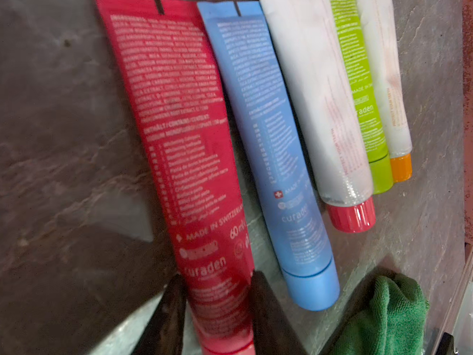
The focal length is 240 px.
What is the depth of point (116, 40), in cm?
8.2
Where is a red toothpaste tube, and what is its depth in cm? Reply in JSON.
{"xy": [175, 122], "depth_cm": 8.8}
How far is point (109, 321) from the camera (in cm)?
8.9
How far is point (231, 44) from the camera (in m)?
0.10
